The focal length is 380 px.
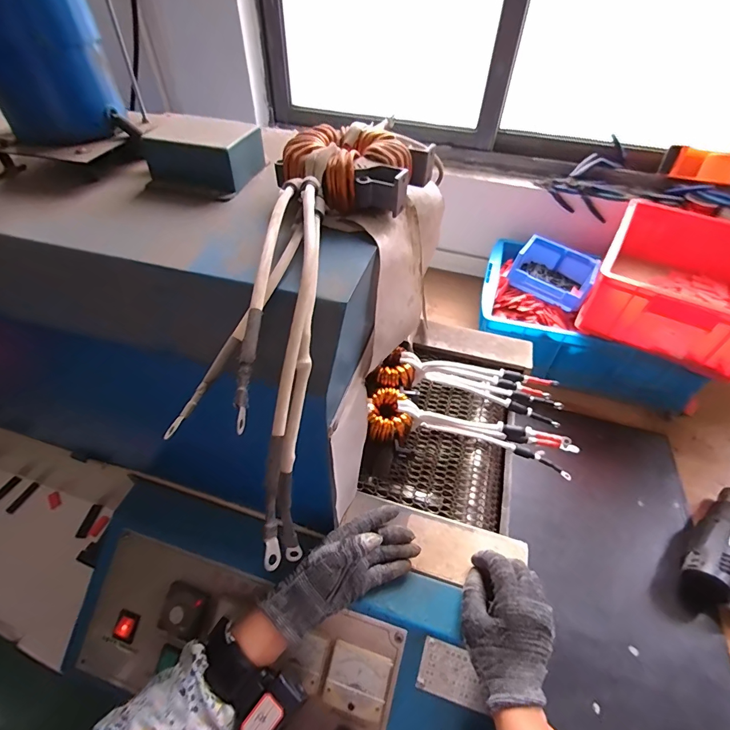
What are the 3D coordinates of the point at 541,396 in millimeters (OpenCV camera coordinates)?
(291, 52, 632)

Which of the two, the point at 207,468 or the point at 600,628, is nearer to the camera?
the point at 207,468

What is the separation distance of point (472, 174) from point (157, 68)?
103.8cm

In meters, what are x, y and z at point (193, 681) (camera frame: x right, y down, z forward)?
(-0.150, 0.276, 0.335)

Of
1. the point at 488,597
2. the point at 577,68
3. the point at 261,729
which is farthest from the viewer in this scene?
the point at 577,68

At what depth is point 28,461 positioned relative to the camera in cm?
72.5

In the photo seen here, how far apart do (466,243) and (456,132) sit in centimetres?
30.0

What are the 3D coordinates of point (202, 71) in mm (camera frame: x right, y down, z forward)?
(-504, -911, 1190)

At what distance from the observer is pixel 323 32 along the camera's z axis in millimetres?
1151

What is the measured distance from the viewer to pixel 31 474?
0.73 meters

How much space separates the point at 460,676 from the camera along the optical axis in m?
0.39

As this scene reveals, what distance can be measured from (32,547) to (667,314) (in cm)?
124.6

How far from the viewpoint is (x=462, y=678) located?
0.39 metres

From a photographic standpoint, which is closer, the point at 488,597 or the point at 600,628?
the point at 488,597

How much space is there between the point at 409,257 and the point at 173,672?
0.44 metres

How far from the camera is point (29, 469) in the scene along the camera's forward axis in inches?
28.78

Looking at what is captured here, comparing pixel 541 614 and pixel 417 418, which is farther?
pixel 417 418

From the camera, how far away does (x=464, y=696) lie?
386 mm

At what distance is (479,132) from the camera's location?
1071 mm

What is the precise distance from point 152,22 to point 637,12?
1275mm

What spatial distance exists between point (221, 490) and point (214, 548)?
75 millimetres

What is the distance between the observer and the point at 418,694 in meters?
0.39

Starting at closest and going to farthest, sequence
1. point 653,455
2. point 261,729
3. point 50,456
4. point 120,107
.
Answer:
point 261,729 → point 120,107 → point 50,456 → point 653,455
